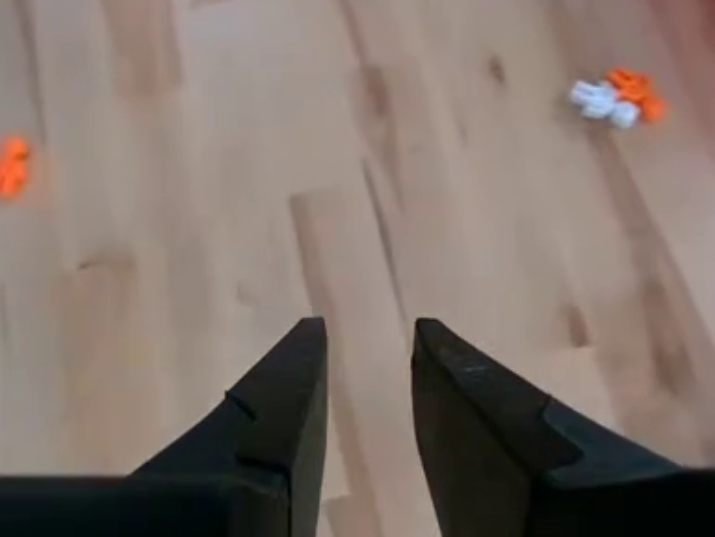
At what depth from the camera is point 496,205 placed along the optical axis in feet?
1.054

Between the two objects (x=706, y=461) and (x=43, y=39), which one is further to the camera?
(x=43, y=39)

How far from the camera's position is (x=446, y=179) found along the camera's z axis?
32.5 centimetres

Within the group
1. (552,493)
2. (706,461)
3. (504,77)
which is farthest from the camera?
(504,77)

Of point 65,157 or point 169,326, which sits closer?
point 169,326

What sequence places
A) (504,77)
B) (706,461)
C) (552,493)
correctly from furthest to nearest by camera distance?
1. (504,77)
2. (706,461)
3. (552,493)

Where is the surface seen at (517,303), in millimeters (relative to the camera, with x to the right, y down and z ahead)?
(80, 18, 311)

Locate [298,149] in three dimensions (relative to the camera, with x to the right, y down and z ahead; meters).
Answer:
(-0.033, -0.065, 0.332)

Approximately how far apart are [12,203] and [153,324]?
112 millimetres

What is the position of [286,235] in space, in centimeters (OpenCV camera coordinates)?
(-3.8, -1.8, 32.3)

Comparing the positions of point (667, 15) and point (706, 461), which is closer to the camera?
point (706, 461)

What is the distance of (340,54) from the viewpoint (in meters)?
0.342

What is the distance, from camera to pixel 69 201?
1.089ft

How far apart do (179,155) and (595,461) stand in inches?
12.18

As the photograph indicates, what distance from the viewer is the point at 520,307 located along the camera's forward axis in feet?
1.019

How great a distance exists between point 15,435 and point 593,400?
0.960 ft

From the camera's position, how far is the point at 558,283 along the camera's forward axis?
1.024 feet

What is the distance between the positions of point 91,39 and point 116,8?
25mm

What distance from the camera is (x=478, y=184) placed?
324 mm

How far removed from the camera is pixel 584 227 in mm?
317

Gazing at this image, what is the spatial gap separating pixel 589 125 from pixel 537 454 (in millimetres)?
298

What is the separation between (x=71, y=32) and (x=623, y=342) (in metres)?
0.354

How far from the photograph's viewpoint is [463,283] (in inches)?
12.36
